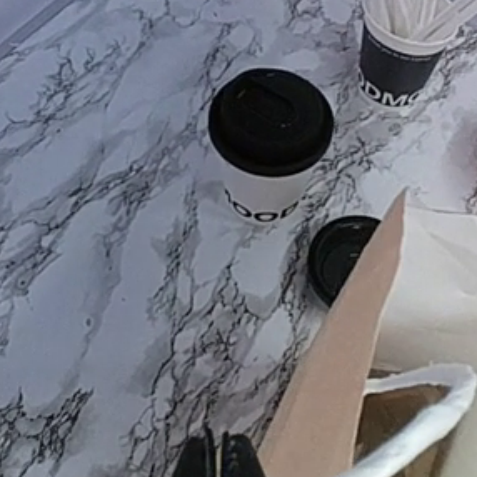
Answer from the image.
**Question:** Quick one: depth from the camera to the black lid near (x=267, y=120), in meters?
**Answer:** Looks like 0.382 m.

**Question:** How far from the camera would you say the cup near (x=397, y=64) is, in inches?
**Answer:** Roughly 18.6 in.

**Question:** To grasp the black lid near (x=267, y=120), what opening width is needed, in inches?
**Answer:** Probably around 3.4 in.

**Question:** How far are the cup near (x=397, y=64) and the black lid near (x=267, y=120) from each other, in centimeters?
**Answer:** ~16.5 cm

